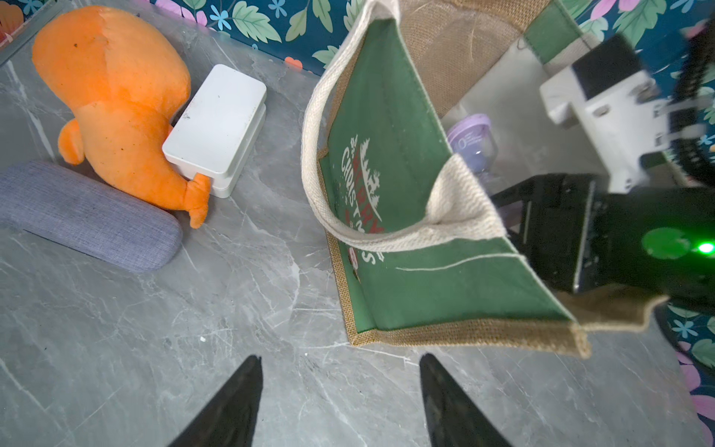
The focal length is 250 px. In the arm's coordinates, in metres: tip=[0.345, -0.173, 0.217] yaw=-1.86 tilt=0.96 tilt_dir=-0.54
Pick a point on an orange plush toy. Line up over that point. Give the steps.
Orange plush toy: pixel (108, 62)
Spot straight below the gripper: (284, 357)
Gap right in the picture ~ -0.197 m
Gap up in the picture ~ 0.234 m
Picture right, in the arm's axes = (cos(yaw), sin(yaw)) = (cos(-1.86), sin(-1.86)) = (-0.285, -0.958)
Picture up, in the arm's axes = (-sin(yaw), cos(yaw)) = (0.958, -0.285)
Move = gap right * picture right + gap up * picture up = -0.197 * (-0.285, -0.958) + 0.234 * (0.958, -0.285) = (0.280, 0.122) m
Target = tip + move = (0.345, -0.173) + (0.280, 0.122) = (0.625, -0.051) m
Length of the move = sqrt(0.280**2 + 0.122**2) = 0.305 m
Lined up already (within 0.02 m)? 0.305 >= 0.02, so no
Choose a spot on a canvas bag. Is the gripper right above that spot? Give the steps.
Canvas bag: pixel (438, 283)
Spot straight below the gripper: (284, 357)
Gap right in the picture ~ 0.070 m
Gap up in the picture ~ 0.039 m
Picture right, in the arm's axes = (cos(yaw), sin(yaw)) = (cos(-1.86), sin(-1.86)) = (-0.285, -0.958)
Picture up, in the arm's axes = (-sin(yaw), cos(yaw)) = (0.958, -0.285)
Move = gap right * picture right + gap up * picture up = 0.070 * (-0.285, -0.958) + 0.039 * (0.958, -0.285) = (0.017, -0.078) m
Target = tip + move = (0.345, -0.173) + (0.017, -0.078) = (0.362, -0.251) m
Length of the move = sqrt(0.017**2 + (-0.078)**2) = 0.080 m
Lined up (within 0.02 m)? 0.080 >= 0.02, so no
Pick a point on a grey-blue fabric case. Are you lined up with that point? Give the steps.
Grey-blue fabric case: pixel (60, 205)
Spot straight below the gripper: (284, 357)
Gap right in the picture ~ -0.214 m
Gap up in the picture ~ 0.116 m
Picture right, in the arm's axes = (cos(yaw), sin(yaw)) = (cos(-1.86), sin(-1.86)) = (-0.285, -0.958)
Picture up, in the arm's axes = (-sin(yaw), cos(yaw)) = (0.958, -0.285)
Move = gap right * picture right + gap up * picture up = -0.214 * (-0.285, -0.958) + 0.116 * (0.958, -0.285) = (0.172, 0.172) m
Target = tip + move = (0.345, -0.173) + (0.172, 0.172) = (0.517, -0.001) m
Length of the move = sqrt(0.172**2 + 0.172**2) = 0.243 m
Lined up (within 0.02 m)? 0.243 >= 0.02, so no
